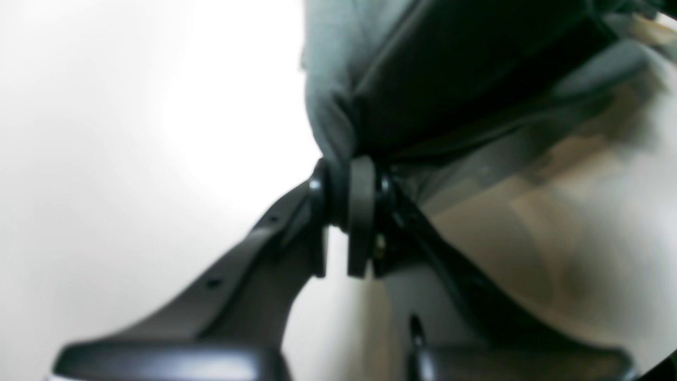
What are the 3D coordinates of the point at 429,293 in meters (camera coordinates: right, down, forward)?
(0.021, 0.024, 0.069)

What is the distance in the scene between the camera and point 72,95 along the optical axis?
0.19 meters

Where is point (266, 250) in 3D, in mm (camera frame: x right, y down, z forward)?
(-19, 14, 71)

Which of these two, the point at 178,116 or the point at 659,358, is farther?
the point at 178,116

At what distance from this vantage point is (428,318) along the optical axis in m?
0.07

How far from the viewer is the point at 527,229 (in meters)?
0.15

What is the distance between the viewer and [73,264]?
149 mm

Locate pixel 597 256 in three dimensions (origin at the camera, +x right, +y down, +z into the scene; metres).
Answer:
(0.128, 0.032, 0.143)

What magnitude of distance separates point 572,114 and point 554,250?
0.256ft

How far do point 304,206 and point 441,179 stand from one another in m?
0.09

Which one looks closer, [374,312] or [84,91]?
[374,312]

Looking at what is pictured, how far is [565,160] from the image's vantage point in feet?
0.51

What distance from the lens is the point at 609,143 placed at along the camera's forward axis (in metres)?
0.16

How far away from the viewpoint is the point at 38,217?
0.523 ft

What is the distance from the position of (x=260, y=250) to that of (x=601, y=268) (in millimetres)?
166

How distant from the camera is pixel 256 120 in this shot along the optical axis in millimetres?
181

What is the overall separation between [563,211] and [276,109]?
175 millimetres

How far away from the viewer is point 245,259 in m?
0.07

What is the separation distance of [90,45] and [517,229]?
1.029ft
